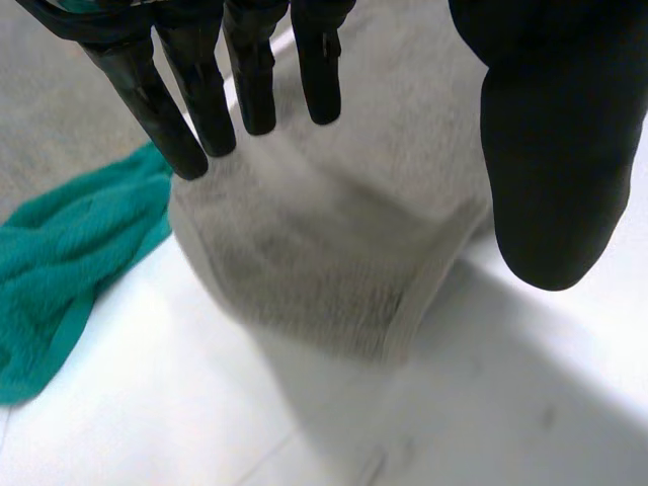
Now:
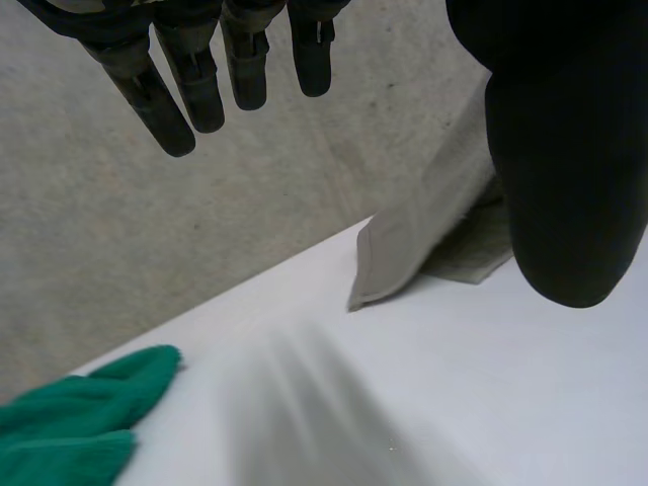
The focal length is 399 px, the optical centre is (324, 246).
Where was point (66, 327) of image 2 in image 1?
[67, 152]
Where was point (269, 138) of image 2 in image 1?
out of view
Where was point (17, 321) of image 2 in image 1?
[20, 152]
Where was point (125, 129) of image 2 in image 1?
out of view
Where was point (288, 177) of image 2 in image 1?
out of view
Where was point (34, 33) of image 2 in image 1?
out of view
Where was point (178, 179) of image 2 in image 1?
out of view
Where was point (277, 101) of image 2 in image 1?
out of view
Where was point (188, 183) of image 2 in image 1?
out of view
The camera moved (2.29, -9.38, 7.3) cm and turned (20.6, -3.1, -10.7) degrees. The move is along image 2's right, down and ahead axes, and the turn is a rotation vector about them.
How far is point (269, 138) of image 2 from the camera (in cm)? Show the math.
In image 1: out of view, so can't triangulate
Depth by eye ~ 55.3 cm
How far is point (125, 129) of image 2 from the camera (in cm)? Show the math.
In image 1: out of view, so can't triangulate
Depth by eye ~ 49.1 cm
